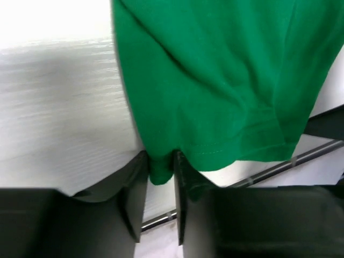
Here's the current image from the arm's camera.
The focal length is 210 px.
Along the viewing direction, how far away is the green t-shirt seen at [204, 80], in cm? Depth: 13.5 centimeters.
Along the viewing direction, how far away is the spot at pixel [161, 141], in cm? Depth: 14.2 centimeters.
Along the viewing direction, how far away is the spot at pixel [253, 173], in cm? Depth: 21.8 centimeters.
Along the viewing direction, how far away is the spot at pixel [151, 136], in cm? Depth: 13.9 centimeters.
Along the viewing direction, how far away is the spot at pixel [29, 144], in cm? Depth: 11.2 centimeters.
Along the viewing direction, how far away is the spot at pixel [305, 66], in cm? Depth: 16.9 centimeters.
